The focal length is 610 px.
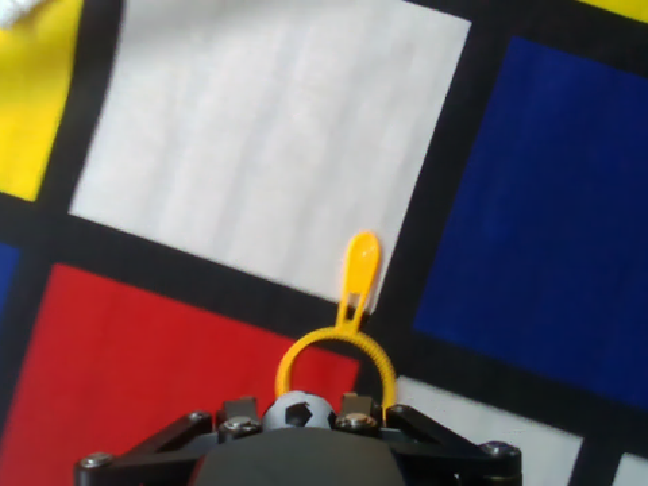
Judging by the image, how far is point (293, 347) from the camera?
1.001ft

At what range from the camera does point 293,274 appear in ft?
1.00

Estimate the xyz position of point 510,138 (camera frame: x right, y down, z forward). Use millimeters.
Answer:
(91, -51, 300)

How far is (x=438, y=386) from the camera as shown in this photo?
30.3 cm

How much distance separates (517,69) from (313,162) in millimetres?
109

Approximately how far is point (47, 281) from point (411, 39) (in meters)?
0.22

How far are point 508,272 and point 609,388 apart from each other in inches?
2.91

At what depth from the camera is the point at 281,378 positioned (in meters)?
0.30

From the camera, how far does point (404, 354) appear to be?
0.996ft

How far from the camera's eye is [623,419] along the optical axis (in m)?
0.30

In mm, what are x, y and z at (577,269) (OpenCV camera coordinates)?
(123, 13, 301)

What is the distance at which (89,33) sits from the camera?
30.3cm

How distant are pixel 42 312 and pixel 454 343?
20.8 centimetres

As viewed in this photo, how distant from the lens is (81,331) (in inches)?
12.11

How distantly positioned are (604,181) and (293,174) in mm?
151

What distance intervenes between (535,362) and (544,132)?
0.11m

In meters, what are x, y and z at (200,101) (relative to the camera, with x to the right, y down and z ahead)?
(-0.062, -0.071, 0.304)

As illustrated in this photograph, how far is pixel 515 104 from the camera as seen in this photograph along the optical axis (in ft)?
0.98
